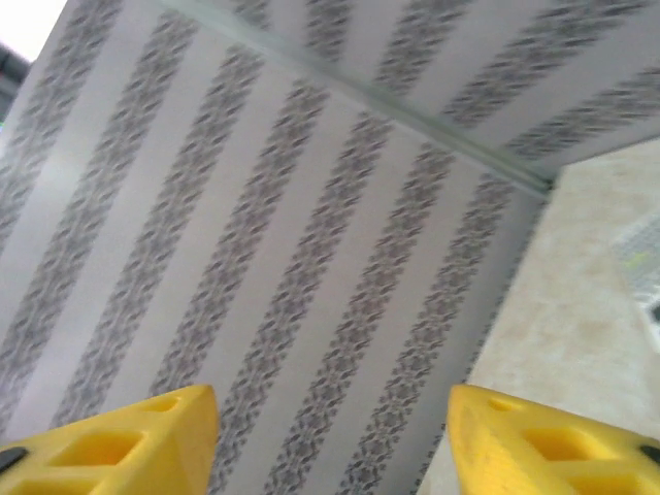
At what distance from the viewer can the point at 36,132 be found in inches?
28.22

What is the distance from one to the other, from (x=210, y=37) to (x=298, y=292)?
498 millimetres

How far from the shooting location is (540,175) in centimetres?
77.5

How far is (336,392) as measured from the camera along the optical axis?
0.77 m

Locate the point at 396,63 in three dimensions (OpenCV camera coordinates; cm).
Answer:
(10.7, -30.3, 65.0)

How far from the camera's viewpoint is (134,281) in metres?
0.74

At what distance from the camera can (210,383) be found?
75.5cm

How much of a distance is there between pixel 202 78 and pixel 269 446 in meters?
0.70

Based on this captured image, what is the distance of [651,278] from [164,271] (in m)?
0.72

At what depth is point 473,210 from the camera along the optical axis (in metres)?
0.79

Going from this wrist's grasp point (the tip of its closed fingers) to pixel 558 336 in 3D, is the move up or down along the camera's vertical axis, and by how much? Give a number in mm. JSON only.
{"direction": "down", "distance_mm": 79}

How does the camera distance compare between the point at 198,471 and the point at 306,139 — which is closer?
the point at 198,471

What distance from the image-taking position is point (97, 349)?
736 millimetres

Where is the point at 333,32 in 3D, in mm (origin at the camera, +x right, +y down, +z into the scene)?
(5, -353, 648)

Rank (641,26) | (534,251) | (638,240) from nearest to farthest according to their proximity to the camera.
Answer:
1. (641,26)
2. (638,240)
3. (534,251)

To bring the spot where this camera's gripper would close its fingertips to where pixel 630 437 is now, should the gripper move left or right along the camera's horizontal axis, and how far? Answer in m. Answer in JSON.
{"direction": "right", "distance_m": 0.049}

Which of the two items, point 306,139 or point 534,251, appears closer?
point 534,251

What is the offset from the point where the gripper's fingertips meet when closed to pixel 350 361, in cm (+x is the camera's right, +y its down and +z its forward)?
(3.7, 17.4, 68.1)

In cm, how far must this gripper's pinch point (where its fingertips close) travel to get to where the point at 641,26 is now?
50.0

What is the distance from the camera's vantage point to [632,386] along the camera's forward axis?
0.41 meters

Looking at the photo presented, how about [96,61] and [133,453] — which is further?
[96,61]

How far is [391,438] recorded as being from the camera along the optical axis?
2.558 feet

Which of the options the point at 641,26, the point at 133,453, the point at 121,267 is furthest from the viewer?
the point at 121,267

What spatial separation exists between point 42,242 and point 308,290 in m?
0.49

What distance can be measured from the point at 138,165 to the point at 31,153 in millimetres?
186

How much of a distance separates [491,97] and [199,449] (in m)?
0.67

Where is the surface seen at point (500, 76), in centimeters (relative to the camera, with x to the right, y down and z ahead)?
(23.9, -24.6, 56.5)
